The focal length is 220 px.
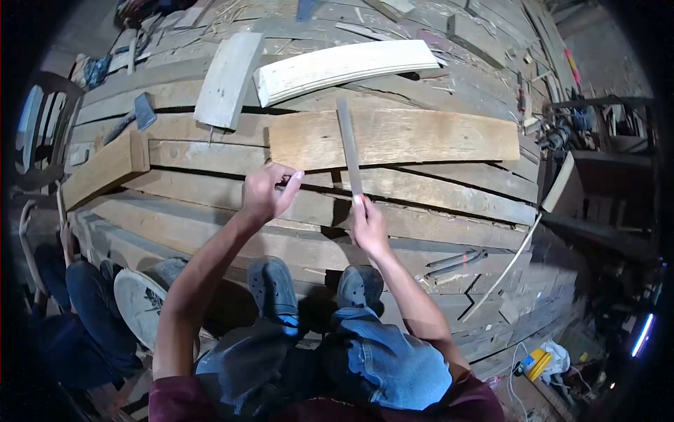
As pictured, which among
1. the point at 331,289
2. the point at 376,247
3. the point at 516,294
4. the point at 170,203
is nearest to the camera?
the point at 376,247

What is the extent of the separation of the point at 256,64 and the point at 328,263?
521 millimetres

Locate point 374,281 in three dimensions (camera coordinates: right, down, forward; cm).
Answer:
(7.8, 17.6, 50.4)

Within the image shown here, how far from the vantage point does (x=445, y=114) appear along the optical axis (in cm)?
42.1

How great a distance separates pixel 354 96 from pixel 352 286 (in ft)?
1.481

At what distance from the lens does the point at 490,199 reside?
21.49 inches

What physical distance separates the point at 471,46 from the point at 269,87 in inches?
30.17

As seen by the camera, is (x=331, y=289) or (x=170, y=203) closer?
(x=170, y=203)

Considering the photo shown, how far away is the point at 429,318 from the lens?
13.13 inches

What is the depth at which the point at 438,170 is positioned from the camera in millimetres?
507

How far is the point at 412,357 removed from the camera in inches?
8.48

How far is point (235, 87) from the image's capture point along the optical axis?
1.199 ft

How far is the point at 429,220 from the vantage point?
53.5cm

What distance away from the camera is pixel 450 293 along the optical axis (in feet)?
2.338

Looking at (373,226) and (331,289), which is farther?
(331,289)

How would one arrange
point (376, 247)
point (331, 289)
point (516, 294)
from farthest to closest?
1. point (516, 294)
2. point (331, 289)
3. point (376, 247)

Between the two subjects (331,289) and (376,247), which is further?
(331,289)

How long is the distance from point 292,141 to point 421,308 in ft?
1.283

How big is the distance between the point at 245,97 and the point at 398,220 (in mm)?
471

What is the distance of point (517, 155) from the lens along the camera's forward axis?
0.465 m

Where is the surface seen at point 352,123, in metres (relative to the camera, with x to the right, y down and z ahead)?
(0.020, -0.164, 0.395)

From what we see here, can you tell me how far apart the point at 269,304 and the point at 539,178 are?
1.144 m

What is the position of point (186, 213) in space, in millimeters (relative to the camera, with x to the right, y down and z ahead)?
(-381, 10, 431)
